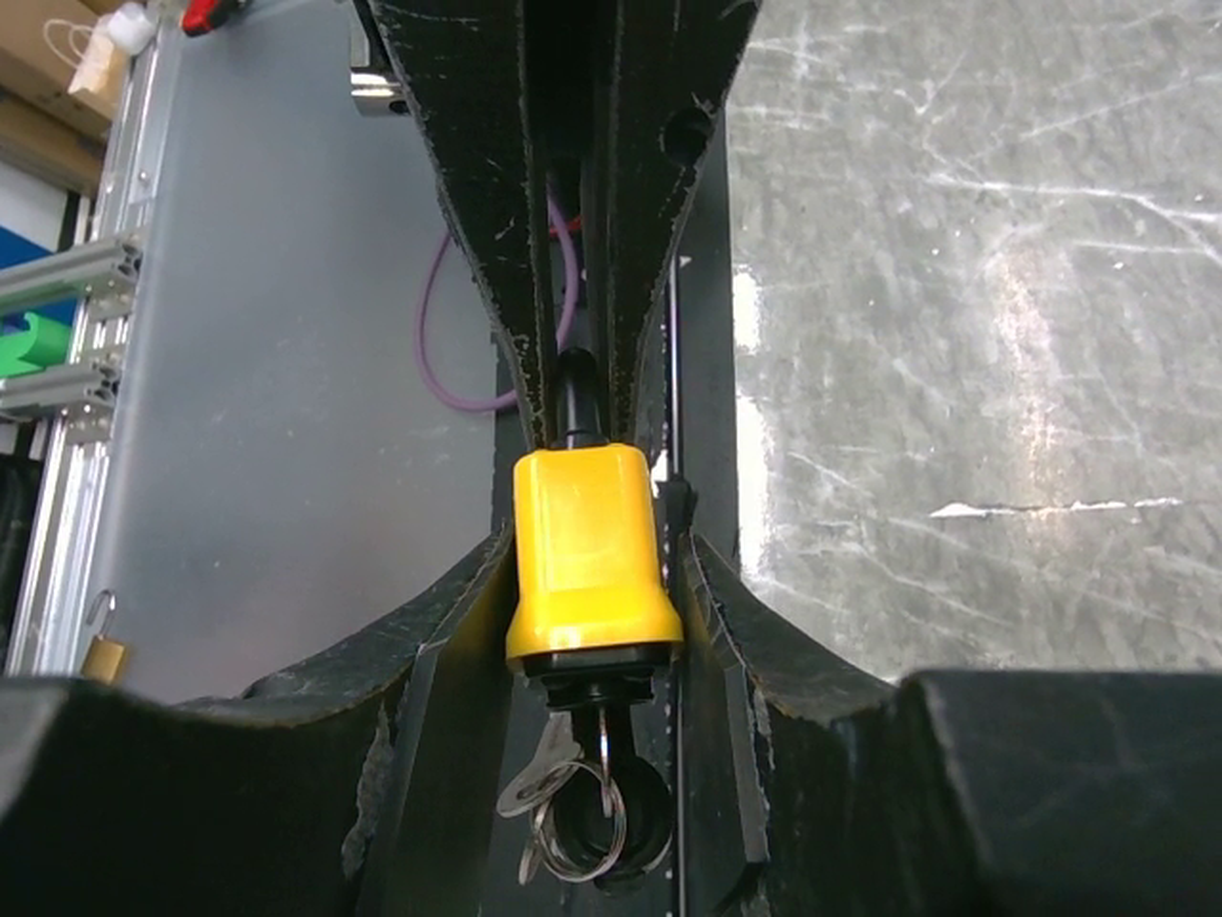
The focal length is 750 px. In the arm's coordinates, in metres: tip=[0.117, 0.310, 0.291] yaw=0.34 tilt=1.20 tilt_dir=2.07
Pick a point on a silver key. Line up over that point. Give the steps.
Silver key: pixel (548, 768)
Spot straight below the gripper: (597, 547)
Error right in the picture ≈ -0.005 m
Error up in the picture ≈ -0.041 m
Picture right, in the arm's axes = (cos(yaw), sin(yaw)) = (cos(0.34), sin(0.34)) = (0.943, 0.333)
Picture up, in the arm's axes = (-sin(yaw), cos(yaw)) = (-0.333, 0.943)
Move = error right * picture right + error up * picture up = -0.005 * (0.943, 0.333) + (-0.041) * (-0.333, 0.943) = (0.009, -0.040) m
New position = tip + move = (0.117, 0.310) + (0.009, -0.040) = (0.126, 0.270) m
Distance to move = sqrt(0.009^2 + (-0.040)^2) = 0.041 m
Already lined up (within 0.02 m)? 0.041 >= 0.02, so no
